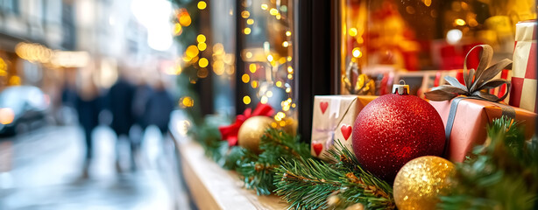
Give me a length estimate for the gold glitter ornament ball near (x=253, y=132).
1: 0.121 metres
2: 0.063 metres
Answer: 2
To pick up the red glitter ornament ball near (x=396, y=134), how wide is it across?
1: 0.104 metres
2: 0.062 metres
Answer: 1
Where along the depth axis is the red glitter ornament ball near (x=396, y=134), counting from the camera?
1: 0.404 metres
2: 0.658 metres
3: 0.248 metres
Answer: 2
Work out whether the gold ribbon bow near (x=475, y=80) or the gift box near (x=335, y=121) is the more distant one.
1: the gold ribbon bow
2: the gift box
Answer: 2
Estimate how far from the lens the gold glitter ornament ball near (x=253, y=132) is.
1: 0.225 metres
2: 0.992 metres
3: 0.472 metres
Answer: 2
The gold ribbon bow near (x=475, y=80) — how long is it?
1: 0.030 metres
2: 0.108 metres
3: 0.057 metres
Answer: 2
